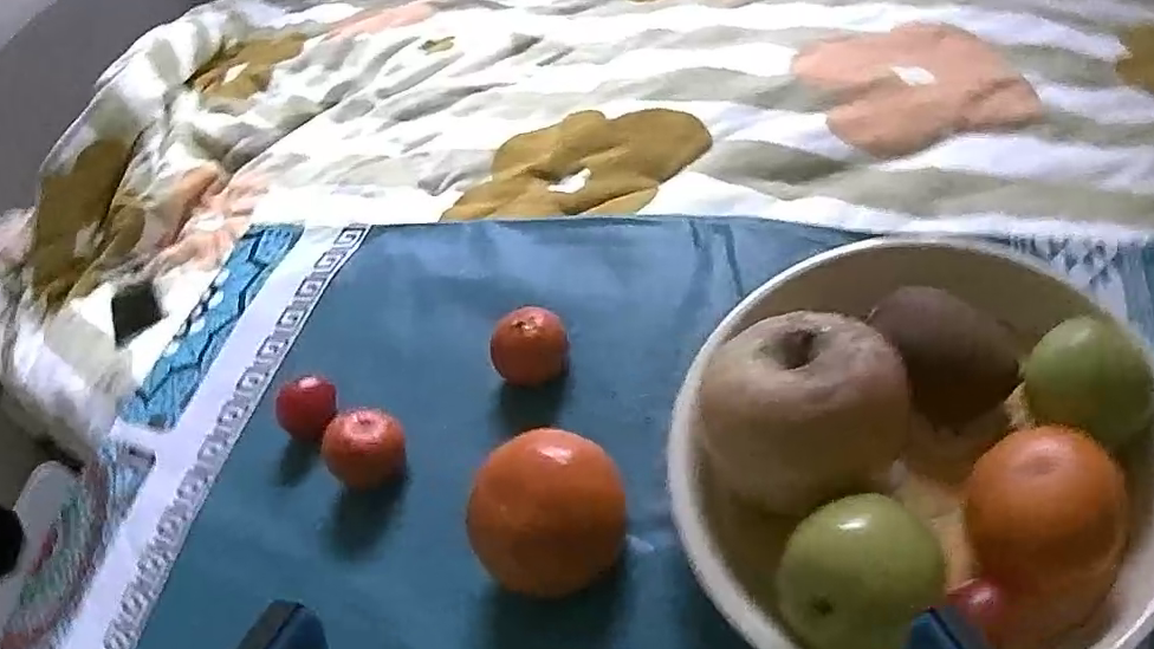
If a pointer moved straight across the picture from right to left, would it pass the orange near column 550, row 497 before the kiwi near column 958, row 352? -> no
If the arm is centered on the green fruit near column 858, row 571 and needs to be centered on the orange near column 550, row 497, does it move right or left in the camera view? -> left
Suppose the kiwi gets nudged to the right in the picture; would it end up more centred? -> no
